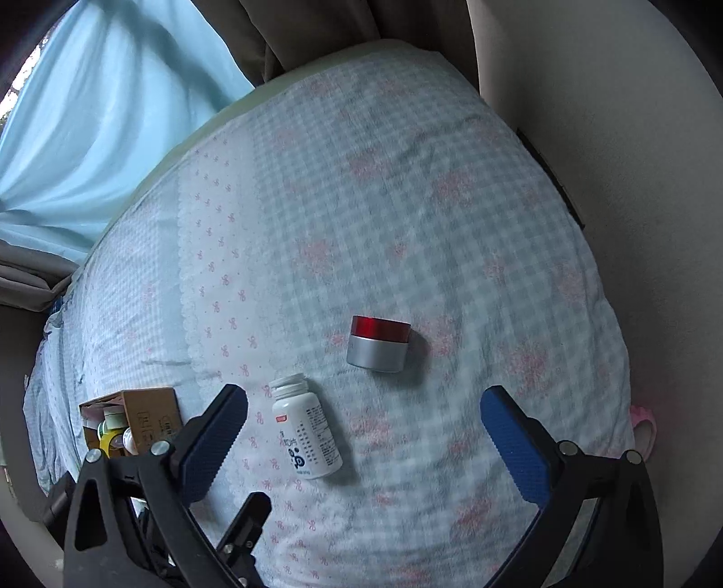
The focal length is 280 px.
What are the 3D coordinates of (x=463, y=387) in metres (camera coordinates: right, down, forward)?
(0.089, 0.068, 0.227)

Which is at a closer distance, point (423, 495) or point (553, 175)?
point (423, 495)

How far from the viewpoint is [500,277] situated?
0.753 ft

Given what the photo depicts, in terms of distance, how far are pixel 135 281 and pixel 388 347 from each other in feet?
1.68

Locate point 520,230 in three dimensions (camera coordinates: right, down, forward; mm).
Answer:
(155, -77, 232)

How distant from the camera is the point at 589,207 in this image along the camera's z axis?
1.035 feet

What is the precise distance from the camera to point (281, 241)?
1.008 feet

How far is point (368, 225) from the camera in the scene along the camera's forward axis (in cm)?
27.5

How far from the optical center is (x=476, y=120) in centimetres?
26.6

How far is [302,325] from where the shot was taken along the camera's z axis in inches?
11.20

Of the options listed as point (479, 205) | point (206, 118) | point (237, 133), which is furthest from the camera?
point (206, 118)

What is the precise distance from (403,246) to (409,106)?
205mm

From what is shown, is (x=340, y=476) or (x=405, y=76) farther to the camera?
(x=405, y=76)

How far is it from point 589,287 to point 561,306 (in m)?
0.04

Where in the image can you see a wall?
[610,136]

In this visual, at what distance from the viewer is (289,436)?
0.23 meters

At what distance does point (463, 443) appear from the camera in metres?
0.22

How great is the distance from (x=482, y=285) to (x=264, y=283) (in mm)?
233
